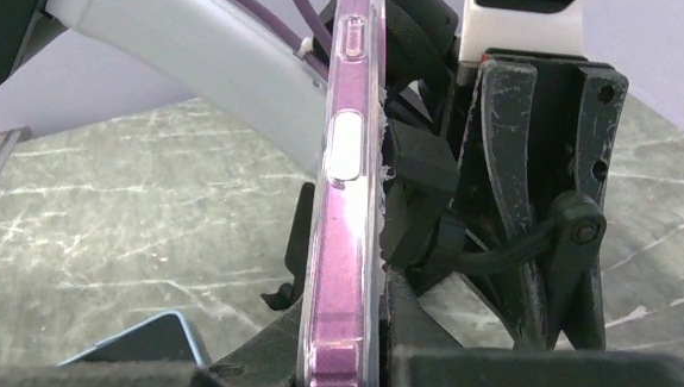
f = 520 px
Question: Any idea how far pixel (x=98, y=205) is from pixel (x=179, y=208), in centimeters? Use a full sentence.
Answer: From pixel (x=98, y=205) to pixel (x=179, y=208) it is 9.6 cm.

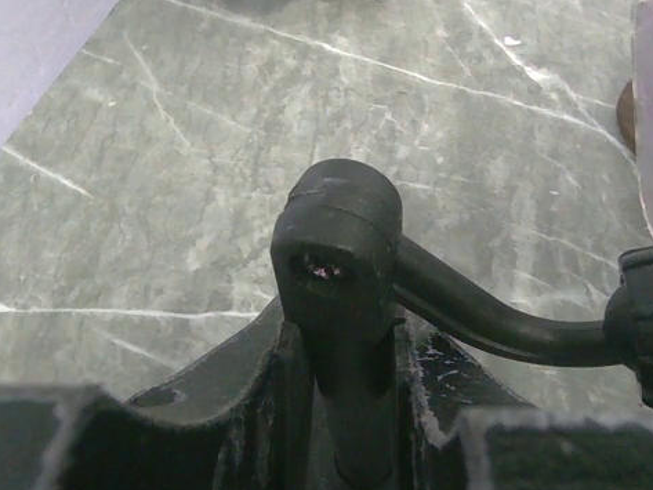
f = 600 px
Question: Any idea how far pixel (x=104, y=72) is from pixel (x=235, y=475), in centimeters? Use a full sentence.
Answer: From pixel (x=104, y=72) to pixel (x=235, y=475) it is 33.0 cm.

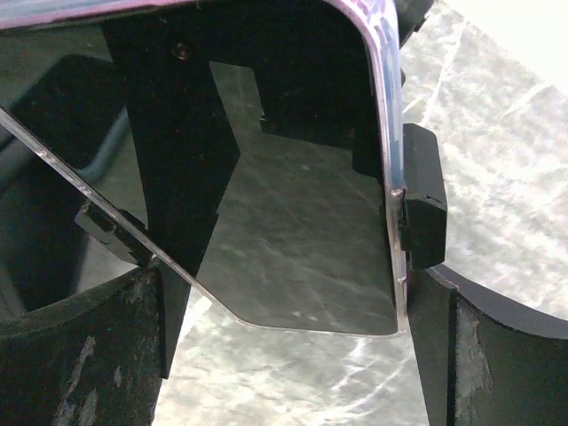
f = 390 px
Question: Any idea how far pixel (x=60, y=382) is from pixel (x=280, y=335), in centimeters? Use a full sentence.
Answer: From pixel (x=60, y=382) to pixel (x=280, y=335) it is 16.2 cm.

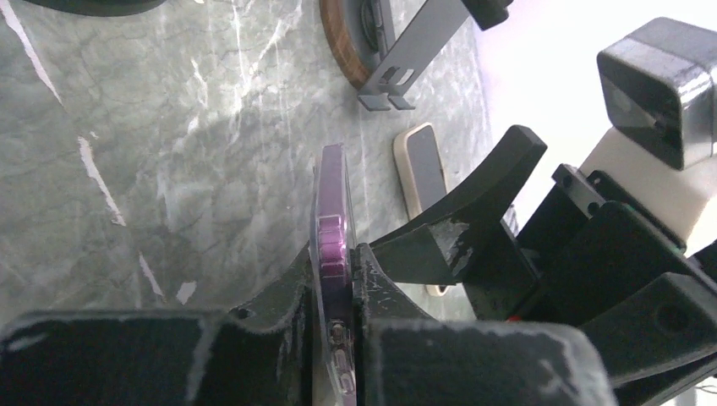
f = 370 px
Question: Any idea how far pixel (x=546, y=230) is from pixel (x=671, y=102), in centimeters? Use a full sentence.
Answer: From pixel (x=546, y=230) to pixel (x=671, y=102) it is 8.4 cm.

